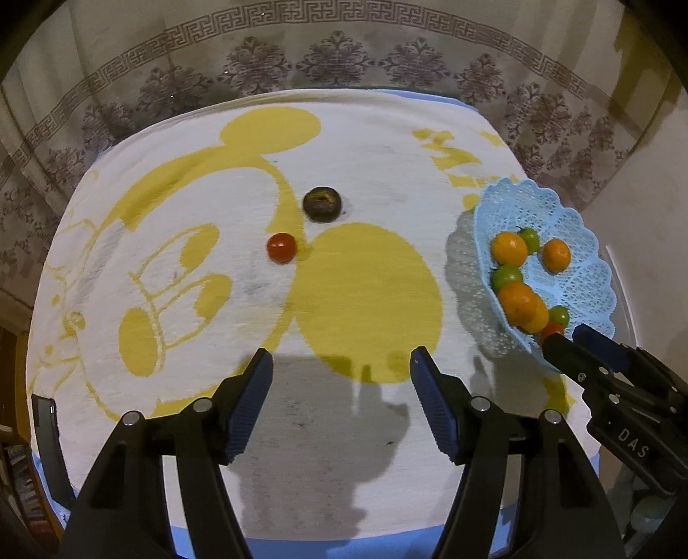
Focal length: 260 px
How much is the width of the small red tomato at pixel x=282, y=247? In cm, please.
Approx. 2.8 cm.
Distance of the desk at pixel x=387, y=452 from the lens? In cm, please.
Approx. 18.3 cm.
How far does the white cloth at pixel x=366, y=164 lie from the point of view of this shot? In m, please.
Approx. 0.296 m.
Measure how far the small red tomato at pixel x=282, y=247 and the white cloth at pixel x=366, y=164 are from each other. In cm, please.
Approx. 15.4 cm.
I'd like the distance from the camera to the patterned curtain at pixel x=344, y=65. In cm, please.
Approx. 36.6 cm.
